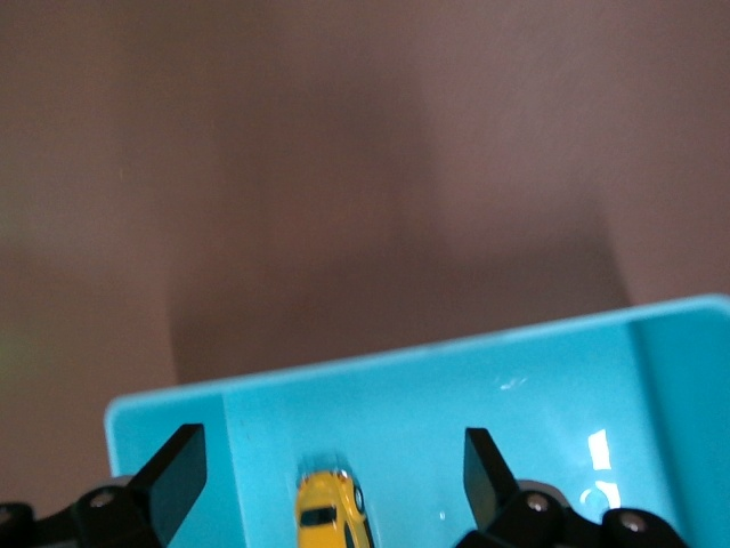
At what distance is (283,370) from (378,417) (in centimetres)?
8.0

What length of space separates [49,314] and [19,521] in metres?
0.361

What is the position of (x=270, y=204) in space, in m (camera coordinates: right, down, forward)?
(-0.075, -0.055, 0.342)

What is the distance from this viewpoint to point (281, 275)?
1.107 feet

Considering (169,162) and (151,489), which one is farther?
(169,162)

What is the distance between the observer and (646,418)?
10.68 inches

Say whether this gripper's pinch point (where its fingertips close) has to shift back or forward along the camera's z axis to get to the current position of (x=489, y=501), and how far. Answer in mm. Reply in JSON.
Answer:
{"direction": "back", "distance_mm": 47}

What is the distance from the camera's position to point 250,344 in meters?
0.342

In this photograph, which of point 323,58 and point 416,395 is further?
point 323,58

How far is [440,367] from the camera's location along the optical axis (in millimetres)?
304

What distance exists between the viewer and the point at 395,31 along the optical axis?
1.060ft

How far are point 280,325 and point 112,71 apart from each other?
0.274 metres

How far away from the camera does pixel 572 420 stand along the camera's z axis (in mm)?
282

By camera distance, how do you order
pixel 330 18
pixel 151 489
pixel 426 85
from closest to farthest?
pixel 151 489 → pixel 426 85 → pixel 330 18

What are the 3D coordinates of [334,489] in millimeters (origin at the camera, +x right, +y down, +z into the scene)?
(-22, 144, 296)

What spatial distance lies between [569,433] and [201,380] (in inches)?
10.72

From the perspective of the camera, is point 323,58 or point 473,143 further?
point 323,58

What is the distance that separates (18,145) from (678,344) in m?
0.544

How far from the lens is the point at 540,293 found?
0.292 m

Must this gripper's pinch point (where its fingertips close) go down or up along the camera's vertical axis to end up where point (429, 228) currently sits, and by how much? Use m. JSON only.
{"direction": "up", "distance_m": 0.093}

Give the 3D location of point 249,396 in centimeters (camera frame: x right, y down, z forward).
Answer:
(-9.1, 9.2, 33.6)

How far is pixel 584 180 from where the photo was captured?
0.288 m

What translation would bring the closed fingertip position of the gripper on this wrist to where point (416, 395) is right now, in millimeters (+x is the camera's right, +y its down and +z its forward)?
(45, 24, 143)

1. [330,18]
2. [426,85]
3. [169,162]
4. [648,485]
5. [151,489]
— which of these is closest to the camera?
[151,489]

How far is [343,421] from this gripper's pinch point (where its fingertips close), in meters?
0.162

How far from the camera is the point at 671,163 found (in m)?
0.275

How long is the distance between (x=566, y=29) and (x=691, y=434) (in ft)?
0.857
